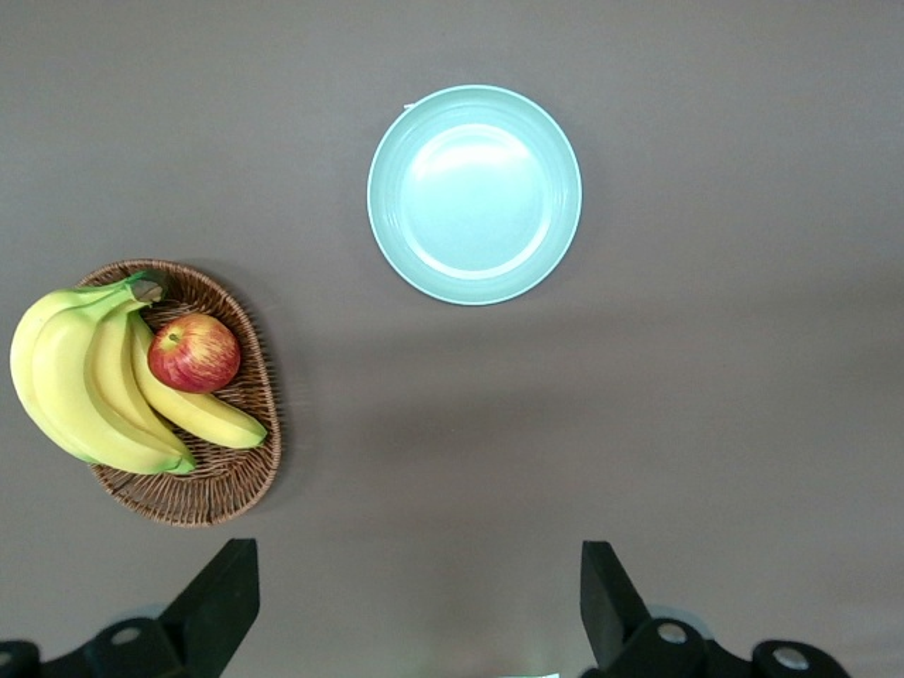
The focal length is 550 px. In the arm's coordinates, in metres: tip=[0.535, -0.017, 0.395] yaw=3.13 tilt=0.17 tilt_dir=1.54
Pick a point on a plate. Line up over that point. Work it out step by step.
Plate: at (475, 175)
Spot straight below the gripper: (446, 305)
Error right in the image ≈ 0.029 m
Error up in the image ≈ 0.124 m
Image right, in the arm's axes = (cos(yaw), sin(yaw)) = (cos(3.13), sin(3.13)) = (-1.000, 0.012)
Image up, in the arm's axes = (-sin(yaw), cos(yaw)) = (-0.012, -1.000)
Move = error right * image right + error up * image up = 0.029 * (-1.000, 0.012) + 0.124 * (-0.012, -1.000) = (-0.030, -0.124) m
Target = tip + move = (0.535, -0.017) + (-0.030, -0.124) = (0.505, -0.141) m
Distance to move = sqrt((-0.030)^2 + (-0.124)^2) = 0.128 m
Lined up before the move (within 0.02 m)? 0.128 >= 0.02, so no
